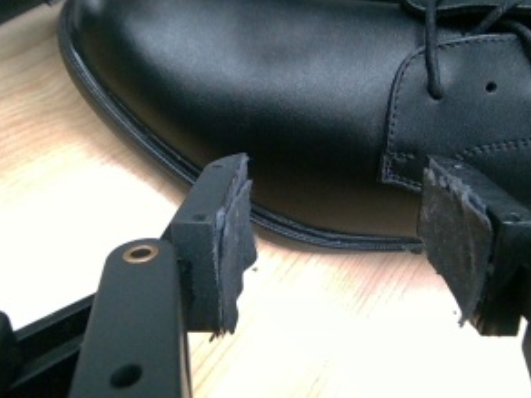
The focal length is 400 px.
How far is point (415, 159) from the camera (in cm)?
14.5
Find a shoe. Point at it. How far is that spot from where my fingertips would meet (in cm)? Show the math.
Where the fingertips would meet: at (331, 186), depth ≈ 11.2 cm
Shoe: at (224, 66), depth ≈ 14.7 cm
Forward = object depth - fingertip depth = 14.7 - 11.2 = 3.5 cm
Right of the fingertips ≈ -3.7 cm
Down from the fingertips ≈ -4.4 cm
Straight-line distance = √(forward² + right² + down²) = √(3.5² + (-3.7)² + (-4.4)²) = 6.7 cm
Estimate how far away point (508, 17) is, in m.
0.146
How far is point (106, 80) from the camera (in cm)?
15.5
